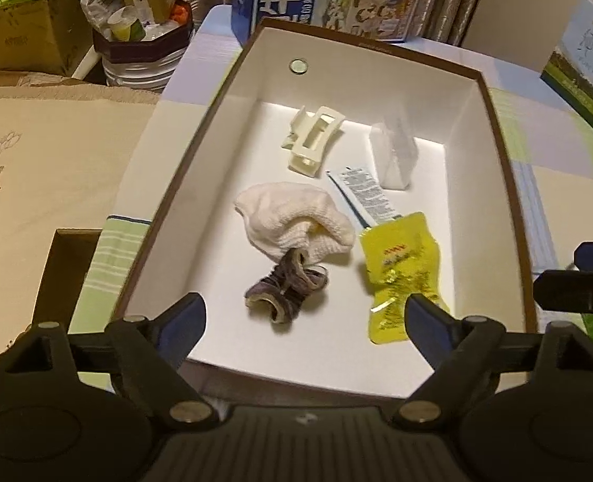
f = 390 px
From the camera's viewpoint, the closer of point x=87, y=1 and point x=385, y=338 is point x=385, y=338.
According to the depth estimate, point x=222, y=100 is 295 mm from the camera.
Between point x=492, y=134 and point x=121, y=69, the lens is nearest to point x=492, y=134.
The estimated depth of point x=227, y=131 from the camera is 348 mm.
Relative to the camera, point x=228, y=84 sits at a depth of 304 mm.
